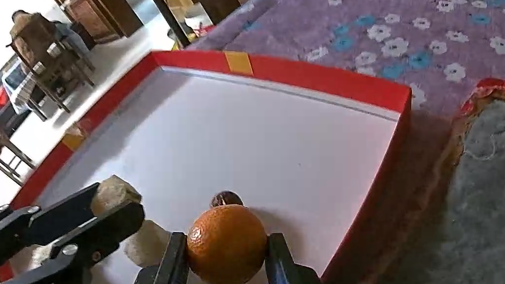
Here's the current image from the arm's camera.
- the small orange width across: 32 mm
